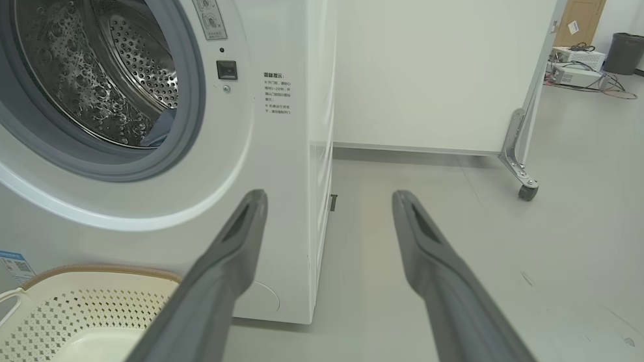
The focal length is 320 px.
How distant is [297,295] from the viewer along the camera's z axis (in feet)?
1.707

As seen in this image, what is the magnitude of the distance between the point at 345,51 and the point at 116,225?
773 mm

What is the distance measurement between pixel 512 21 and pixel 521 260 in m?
0.653

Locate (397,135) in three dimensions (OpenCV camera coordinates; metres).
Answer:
(0.252, -0.155, 1.094)

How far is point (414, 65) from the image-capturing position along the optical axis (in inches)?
38.38

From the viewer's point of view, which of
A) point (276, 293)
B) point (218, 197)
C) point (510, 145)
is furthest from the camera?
point (510, 145)

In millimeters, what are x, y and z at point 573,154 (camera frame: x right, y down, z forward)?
(1015, -108, 1284)

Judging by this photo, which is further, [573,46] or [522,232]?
[573,46]

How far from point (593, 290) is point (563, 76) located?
2637 mm

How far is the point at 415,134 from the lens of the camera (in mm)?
1086

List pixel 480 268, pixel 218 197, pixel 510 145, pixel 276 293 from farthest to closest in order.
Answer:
pixel 510 145 → pixel 480 268 → pixel 276 293 → pixel 218 197

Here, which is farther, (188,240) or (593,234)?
(593,234)

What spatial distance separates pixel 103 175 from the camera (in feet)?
1.437

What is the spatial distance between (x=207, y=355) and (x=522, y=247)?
2.983 feet

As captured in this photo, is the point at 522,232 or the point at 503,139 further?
the point at 503,139

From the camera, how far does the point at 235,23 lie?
32.2cm

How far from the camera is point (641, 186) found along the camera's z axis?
1069 millimetres

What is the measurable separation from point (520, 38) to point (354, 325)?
2.967 feet

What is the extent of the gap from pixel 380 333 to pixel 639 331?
508 millimetres

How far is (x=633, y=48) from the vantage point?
303.0cm

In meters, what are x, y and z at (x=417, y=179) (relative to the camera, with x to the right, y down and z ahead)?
(0.323, -0.004, 1.093)

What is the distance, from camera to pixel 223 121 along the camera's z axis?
1.264 feet

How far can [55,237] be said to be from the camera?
0.486 metres
